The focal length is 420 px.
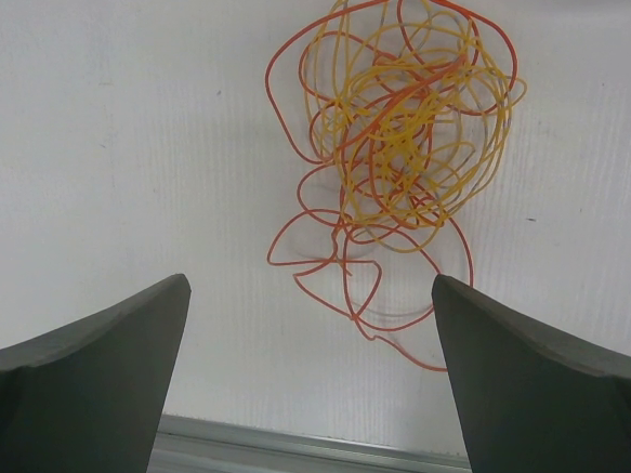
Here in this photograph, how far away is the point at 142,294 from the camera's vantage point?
0.122 meters

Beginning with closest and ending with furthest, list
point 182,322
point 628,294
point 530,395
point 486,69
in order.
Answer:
point 530,395
point 182,322
point 486,69
point 628,294

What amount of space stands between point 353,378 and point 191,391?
0.461 feet

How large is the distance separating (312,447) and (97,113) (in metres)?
0.315

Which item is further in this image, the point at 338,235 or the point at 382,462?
the point at 382,462

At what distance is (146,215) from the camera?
32.7 cm

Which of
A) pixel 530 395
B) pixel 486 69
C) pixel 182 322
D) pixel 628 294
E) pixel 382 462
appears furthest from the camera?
pixel 382 462

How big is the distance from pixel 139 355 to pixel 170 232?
0.755 feet

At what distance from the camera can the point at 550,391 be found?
78 mm

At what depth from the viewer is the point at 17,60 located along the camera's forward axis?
1.040 feet

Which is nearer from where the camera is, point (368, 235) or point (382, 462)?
point (368, 235)

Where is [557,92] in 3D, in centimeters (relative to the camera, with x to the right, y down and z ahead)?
(14.9, -8.8, 25.9)

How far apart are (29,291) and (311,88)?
0.977 ft

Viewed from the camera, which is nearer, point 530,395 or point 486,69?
point 530,395

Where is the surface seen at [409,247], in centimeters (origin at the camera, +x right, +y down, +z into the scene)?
(6.6, 0.7, 29.7)

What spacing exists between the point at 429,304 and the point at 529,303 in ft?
0.221

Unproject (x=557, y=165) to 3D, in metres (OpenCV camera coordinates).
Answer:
(0.154, -0.046, 0.268)

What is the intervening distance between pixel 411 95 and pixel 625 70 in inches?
4.91

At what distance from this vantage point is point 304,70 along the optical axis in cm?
28.2

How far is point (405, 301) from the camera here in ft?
1.009

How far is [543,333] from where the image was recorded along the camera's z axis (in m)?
0.093

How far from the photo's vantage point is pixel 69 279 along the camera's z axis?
0.354m

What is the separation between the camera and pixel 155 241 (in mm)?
332
